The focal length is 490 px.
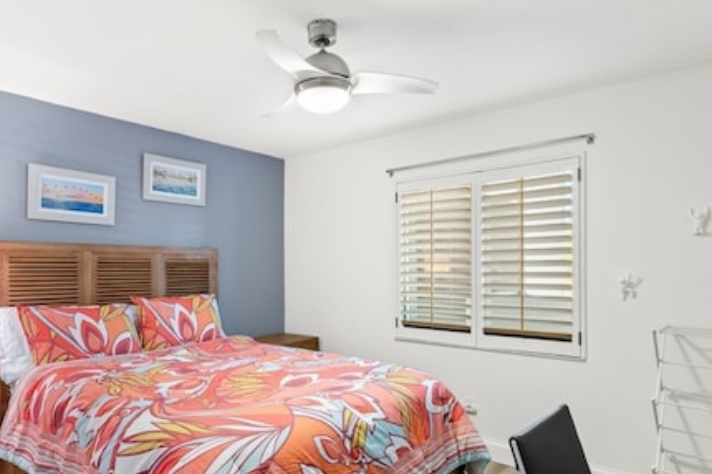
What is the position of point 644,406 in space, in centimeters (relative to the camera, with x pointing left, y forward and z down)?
(-166, 299, 99)

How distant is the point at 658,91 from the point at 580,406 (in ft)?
6.27

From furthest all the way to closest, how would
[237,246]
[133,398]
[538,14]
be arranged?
[237,246] > [538,14] > [133,398]

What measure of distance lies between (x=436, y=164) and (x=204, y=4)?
2.22m

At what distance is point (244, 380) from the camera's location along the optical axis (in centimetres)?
233

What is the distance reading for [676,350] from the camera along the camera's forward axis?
9.60 feet

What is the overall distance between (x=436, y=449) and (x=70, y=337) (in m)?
2.11

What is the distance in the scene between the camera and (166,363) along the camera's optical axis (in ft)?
8.58

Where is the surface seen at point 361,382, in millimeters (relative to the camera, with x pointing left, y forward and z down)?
(-21, 2347, 700)

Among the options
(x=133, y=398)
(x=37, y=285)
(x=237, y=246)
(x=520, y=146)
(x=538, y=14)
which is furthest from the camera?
(x=237, y=246)

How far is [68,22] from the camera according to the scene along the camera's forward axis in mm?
2160

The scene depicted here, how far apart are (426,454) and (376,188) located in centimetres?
243

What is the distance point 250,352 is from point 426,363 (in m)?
1.48

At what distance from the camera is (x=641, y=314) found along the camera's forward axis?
9.98 ft

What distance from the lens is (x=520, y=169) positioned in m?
3.51

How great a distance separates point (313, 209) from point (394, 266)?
1017mm

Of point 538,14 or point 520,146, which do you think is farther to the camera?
point 520,146

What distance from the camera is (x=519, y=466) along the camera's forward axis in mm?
1319

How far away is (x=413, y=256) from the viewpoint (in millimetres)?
3981

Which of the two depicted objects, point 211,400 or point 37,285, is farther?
point 37,285

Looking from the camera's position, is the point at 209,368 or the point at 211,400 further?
the point at 209,368

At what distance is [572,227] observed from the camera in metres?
3.29

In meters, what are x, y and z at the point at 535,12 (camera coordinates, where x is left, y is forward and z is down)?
(-0.76, 2.30, -0.96)
